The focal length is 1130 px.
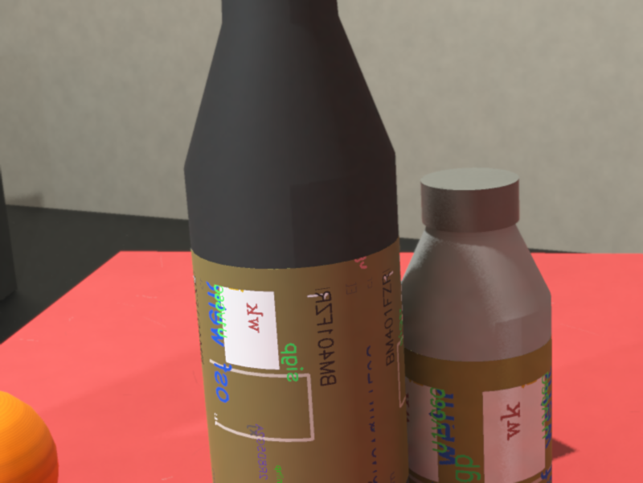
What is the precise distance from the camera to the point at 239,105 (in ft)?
0.971

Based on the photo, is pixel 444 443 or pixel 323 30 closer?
pixel 323 30

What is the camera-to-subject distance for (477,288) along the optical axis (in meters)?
0.335

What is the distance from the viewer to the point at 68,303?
0.647 meters

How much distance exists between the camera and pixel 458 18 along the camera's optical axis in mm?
3537

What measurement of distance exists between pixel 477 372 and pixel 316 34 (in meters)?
0.113

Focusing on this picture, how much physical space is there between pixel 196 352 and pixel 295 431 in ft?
0.838

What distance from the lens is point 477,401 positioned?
0.341 m

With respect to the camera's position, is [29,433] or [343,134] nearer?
[343,134]

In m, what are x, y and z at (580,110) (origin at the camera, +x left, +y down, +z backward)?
(-0.787, -0.396, -3.436)

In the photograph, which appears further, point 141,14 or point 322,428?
point 141,14

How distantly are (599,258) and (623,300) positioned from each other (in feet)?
0.252

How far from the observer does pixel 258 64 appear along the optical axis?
29.5 cm

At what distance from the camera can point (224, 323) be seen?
310 millimetres

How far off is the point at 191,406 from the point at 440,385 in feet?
0.602

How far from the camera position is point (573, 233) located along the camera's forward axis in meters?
3.552

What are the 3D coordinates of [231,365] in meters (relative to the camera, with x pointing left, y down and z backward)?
(0.025, 0.034, -0.313)

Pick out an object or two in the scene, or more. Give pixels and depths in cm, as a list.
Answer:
- bottle (476, 337): 33.5 cm
